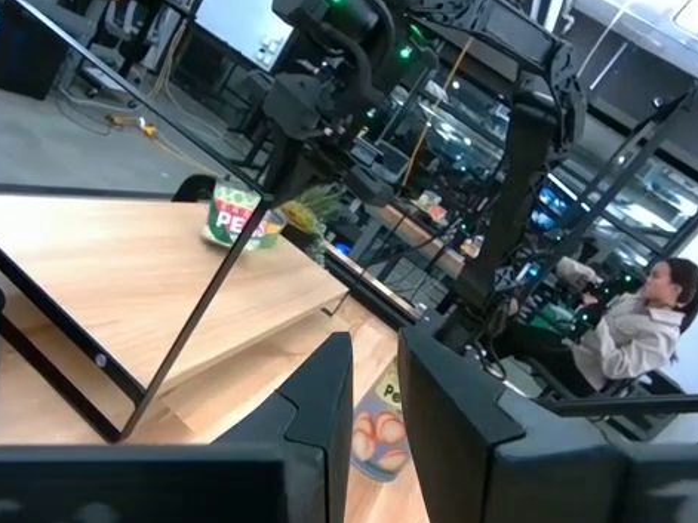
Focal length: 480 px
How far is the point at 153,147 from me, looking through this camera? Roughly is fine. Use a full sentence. The range from the camera to the point at 153,147 is 3.47 m.
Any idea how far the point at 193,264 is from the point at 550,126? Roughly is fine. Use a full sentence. The actual distance between the point at 193,264 and the point at 550,126 is close to 0.42 m.
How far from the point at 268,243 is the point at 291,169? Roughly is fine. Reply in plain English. Straight-line distance, the point at 291,169 to the point at 268,243: 0.18 m.
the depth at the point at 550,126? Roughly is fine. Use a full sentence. The scene depth at the point at 550,126 is 0.56 m.
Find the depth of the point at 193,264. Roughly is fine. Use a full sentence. Along the camera's viewing axis, the point at 193,264 is 0.44 m out.
